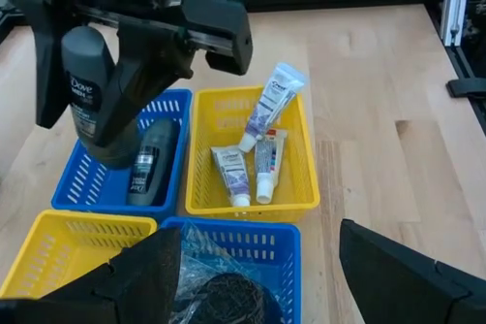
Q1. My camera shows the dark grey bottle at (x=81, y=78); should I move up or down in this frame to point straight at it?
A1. up

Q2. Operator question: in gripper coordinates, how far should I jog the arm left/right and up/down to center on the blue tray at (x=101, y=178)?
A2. left: 15.4cm, down: 6.5cm

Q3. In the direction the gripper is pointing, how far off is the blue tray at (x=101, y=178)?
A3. 23.2cm

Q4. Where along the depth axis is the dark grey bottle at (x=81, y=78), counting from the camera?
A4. 18.4cm

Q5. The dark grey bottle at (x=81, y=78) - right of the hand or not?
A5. no

